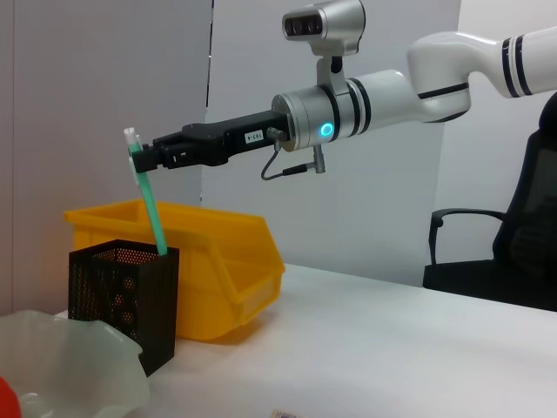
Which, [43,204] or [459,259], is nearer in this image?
[43,204]

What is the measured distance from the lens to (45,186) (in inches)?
24.38

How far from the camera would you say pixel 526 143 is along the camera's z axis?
7.537 ft

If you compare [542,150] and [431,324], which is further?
[542,150]

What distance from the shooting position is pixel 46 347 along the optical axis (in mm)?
445

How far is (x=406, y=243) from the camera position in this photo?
34.52 inches

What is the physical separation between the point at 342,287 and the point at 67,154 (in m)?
0.42

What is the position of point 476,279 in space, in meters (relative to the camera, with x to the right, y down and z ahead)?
(0.745, 0.252, 1.949)

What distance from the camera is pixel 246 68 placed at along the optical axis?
89.9 centimetres

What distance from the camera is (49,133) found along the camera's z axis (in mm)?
613

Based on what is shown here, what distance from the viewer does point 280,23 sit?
87.4 cm

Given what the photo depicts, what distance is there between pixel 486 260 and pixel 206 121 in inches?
66.65

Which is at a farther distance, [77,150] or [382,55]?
[382,55]

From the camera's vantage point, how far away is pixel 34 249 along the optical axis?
616mm

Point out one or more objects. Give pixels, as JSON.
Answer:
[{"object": "slim green art knife", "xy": [149, 209]}]

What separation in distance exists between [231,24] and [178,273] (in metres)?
0.54

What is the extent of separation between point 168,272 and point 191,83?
46.5 centimetres

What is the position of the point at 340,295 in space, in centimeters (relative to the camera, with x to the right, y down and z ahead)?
(9.7, 12.0, 75.3)
